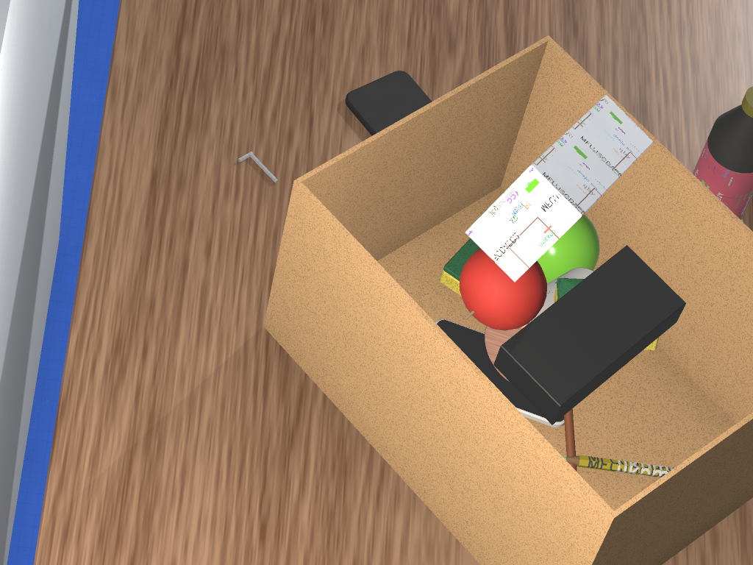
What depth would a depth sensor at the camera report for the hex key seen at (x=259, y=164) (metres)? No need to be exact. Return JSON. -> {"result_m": 2.3}
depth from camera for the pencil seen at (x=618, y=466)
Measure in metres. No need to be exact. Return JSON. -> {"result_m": 2.1}
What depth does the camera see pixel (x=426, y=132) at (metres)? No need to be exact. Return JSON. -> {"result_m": 2.1}
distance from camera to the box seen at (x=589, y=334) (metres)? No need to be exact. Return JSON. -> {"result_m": 2.0}
